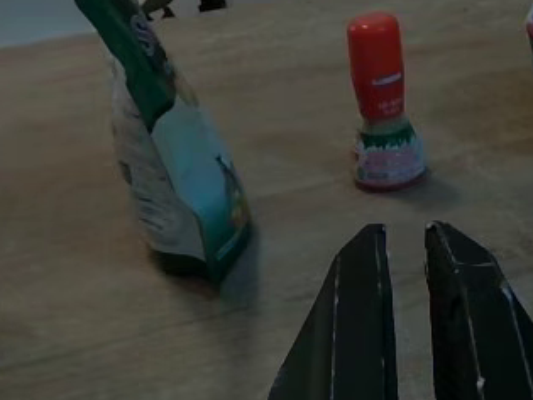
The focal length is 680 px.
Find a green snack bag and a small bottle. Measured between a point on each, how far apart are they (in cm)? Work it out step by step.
Green snack bag: pixel (176, 165), depth ~ 27.0 cm
Small bottle: pixel (386, 153), depth ~ 35.5 cm
Gap across the image ~ 8.8 cm
Depth gap = 35.5 - 27.0 = 8.5 cm
Total distance = sqrt(gap across the image**2 + depth gap**2) = sqrt(8.8**2 + 8.5**2) = 12.2 cm
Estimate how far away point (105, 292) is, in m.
0.32
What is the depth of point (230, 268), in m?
0.32
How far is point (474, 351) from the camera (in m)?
0.07
